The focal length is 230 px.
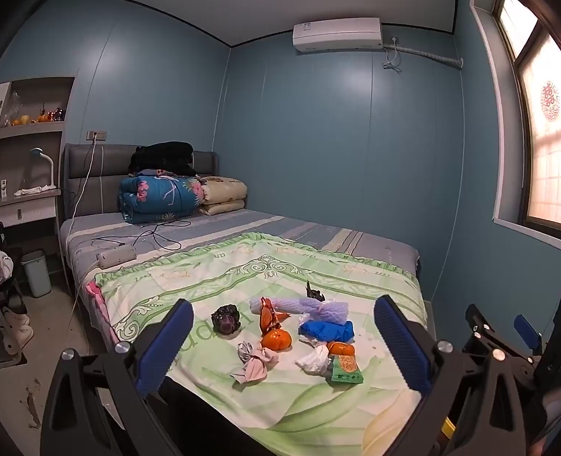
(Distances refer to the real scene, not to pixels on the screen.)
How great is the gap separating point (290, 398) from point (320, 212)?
1.839 metres

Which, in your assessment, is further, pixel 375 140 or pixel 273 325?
pixel 375 140

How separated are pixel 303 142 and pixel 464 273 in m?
1.747

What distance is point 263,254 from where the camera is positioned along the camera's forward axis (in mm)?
1033

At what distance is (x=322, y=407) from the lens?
11.16 inches

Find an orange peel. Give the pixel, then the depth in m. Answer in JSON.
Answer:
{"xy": [276, 339], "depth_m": 0.433}

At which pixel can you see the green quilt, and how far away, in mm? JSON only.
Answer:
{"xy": [245, 269], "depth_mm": 854}

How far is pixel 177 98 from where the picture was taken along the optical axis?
198.3cm

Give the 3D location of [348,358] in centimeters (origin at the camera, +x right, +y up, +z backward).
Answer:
(12.8, -24.5, -35.9)

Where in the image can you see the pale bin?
(36, 273)

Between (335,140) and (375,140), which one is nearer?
(375,140)

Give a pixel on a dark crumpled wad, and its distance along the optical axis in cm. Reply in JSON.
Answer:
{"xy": [227, 318], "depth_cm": 47.2}

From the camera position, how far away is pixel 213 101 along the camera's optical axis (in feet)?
7.947

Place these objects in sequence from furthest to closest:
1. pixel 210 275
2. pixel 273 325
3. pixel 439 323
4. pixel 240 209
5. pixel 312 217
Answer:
1. pixel 240 209
2. pixel 312 217
3. pixel 439 323
4. pixel 210 275
5. pixel 273 325

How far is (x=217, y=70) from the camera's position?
2.296 metres

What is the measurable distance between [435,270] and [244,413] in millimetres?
1890

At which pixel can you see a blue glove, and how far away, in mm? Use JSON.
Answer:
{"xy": [327, 332], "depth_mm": 454}

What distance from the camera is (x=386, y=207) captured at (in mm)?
1736

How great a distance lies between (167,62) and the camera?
5.516 ft

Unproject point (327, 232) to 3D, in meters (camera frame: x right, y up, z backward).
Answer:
(0.364, -0.037, -1.722)

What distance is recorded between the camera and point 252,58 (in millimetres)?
2178

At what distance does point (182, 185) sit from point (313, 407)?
65.46 inches

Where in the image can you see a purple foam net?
[321, 307]
